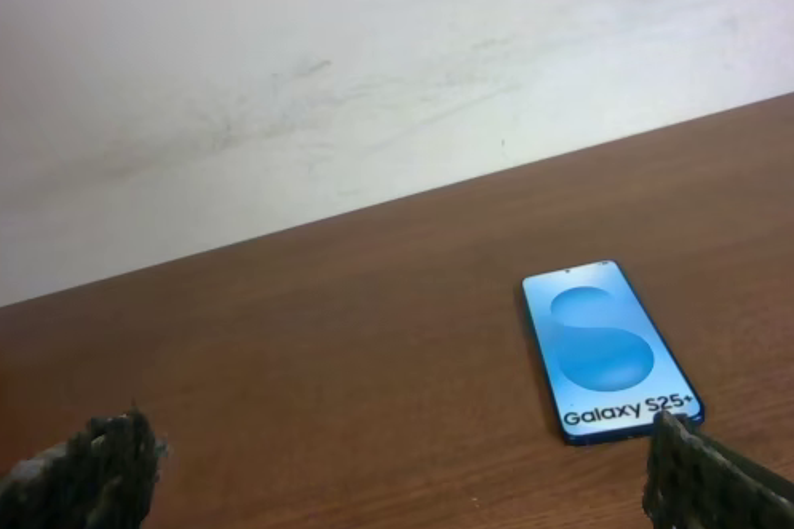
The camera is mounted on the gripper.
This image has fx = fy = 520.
Operator: What is the depth gap between the gripper fingertips and the phone, along the approach direction only?
Robot: Around 17.0 centimeters
Operator: Give the horizontal offset in the image from the fingertips to the phone.
Robot: Right by 12.1 centimeters
